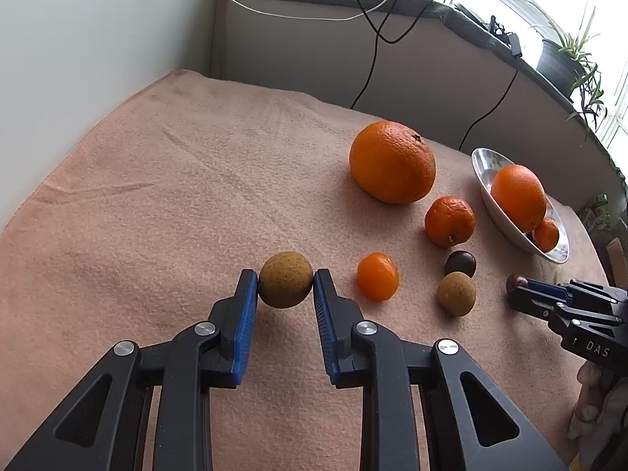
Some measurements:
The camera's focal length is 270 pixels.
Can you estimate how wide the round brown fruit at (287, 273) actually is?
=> approx. 0.9 in
